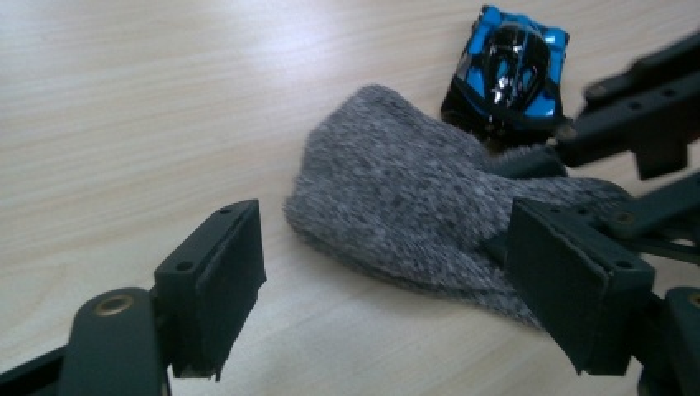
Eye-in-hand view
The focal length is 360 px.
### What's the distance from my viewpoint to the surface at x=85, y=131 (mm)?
188 mm.

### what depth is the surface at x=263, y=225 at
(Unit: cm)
Estimated at 17.1 cm.

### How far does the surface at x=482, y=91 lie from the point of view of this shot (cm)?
Around 20.5 cm.

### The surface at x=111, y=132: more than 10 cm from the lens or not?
Yes.

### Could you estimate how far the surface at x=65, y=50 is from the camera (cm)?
Estimated at 21.9 cm.

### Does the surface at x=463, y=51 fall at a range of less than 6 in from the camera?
No.

